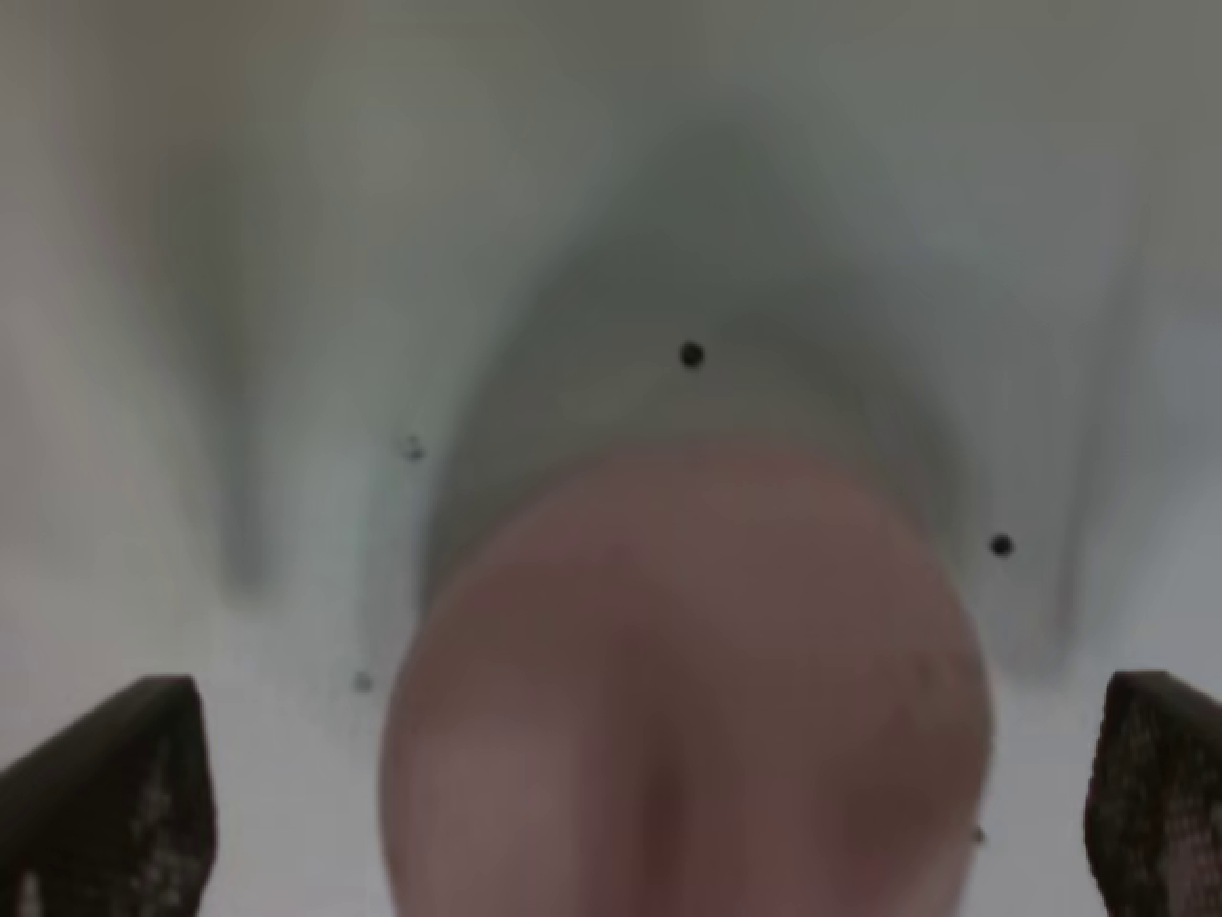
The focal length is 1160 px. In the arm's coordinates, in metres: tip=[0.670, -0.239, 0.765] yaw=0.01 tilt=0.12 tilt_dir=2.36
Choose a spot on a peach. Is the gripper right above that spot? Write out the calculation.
Peach: at (690, 690)
Going straight down, the gripper lands at: (639, 749)
Error right in the image ≈ 0.005 m
Error up in the image ≈ 0.009 m
Image right, in the arm's axes = (cos(yaw), sin(yaw)) = (cos(0.01), sin(0.01)) = (1.000, 0.010)
Image up, in the arm's axes = (-sin(yaw), cos(yaw)) = (-0.010, 1.000)
Move = error right * image right + error up * image up = 0.005 * (1.000, 0.010) + 0.009 * (-0.010, 1.000) = (0.005, 0.009) m
New position = tip + move = (0.670, -0.239) + (0.005, 0.009) = (0.675, -0.230) m
Length of the move = sqrt(0.005^2 + 0.009^2) = 0.010 m
Lined up (within 0.02 m)? 0.010 < 0.02, so yes
